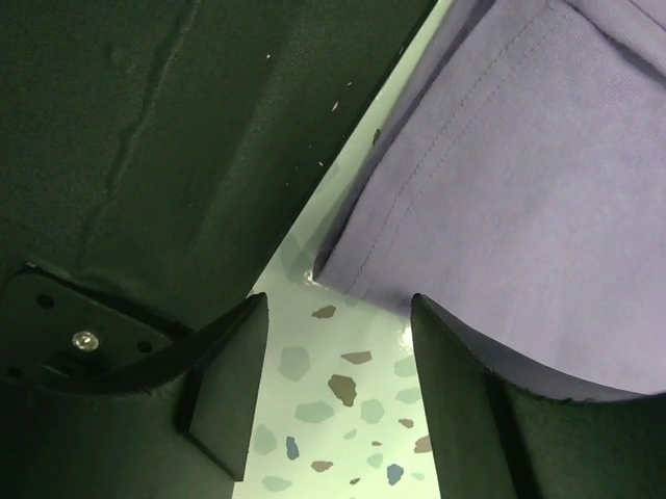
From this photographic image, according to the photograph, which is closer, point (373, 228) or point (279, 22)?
point (279, 22)

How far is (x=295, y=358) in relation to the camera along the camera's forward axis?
0.601 ft

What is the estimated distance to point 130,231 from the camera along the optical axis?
153 mm

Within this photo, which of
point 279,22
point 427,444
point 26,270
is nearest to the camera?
point 279,22

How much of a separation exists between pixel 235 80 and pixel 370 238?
0.244ft

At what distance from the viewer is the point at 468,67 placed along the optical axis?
139 millimetres

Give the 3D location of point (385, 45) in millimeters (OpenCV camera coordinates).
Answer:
(15, -70, 134)

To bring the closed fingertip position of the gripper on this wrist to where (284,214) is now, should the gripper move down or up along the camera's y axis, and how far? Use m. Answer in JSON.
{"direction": "up", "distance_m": 0.034}

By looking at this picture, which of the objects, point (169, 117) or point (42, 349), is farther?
point (42, 349)

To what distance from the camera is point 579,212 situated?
0.162 m

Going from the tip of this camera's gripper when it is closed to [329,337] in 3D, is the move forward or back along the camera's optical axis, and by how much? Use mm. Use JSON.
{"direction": "forward", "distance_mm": 30}

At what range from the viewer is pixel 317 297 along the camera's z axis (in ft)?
0.563

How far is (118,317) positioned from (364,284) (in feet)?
0.328

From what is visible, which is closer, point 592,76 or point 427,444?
point 592,76

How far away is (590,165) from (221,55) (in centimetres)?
13.9

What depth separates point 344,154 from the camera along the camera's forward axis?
0.149 meters

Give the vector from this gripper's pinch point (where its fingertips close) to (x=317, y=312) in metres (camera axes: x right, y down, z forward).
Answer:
(-0.009, 0.006, 0.025)

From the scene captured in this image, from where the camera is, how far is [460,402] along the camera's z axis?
0.289 feet

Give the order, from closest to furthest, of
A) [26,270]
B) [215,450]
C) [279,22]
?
[215,450] < [279,22] < [26,270]

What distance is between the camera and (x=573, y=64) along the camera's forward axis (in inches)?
5.53

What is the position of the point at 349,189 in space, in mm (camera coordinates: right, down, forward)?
(3, -25, 154)

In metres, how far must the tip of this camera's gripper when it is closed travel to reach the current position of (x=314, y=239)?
0.029

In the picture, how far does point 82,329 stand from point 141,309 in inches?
0.91

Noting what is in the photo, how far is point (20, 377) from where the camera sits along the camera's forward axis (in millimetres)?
168

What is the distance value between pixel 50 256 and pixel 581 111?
8.06 inches

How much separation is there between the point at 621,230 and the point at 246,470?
0.209 meters

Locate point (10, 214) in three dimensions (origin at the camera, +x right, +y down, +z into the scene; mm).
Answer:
(-120, -15, 146)
